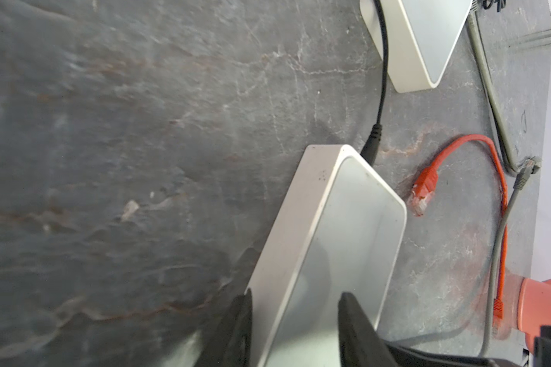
What's the end-effector-frame vertical offset between the gripper's line and the black power lead at pixel x=372, y=147? Answer in a sentence. Seen from the wrist camera, the black power lead at pixel x=372, y=147 sits off the gripper axis vertically, at 28 mm up.
Find the left/right offset of the switch at pixel x=336, y=235 relative to the tips of the gripper. Answer in a sentence. The lateral shift required before the jaws line up with the switch at pixel x=336, y=235 is 20 mm right.
Find the left/right offset of the black power lead at pixel x=372, y=147 relative to the tips of the gripper. Answer in a sentence. The off-center distance of the black power lead at pixel x=372, y=147 from the gripper centerline is 48 mm right.
The black power lead at pixel x=372, y=147 — how far ahead of the fingertips along the approach axis? Answer in a sentence. Ignoring sideways offset, the black power lead at pixel x=372, y=147 is ahead of the fingertips along the gripper's axis by 74 mm.
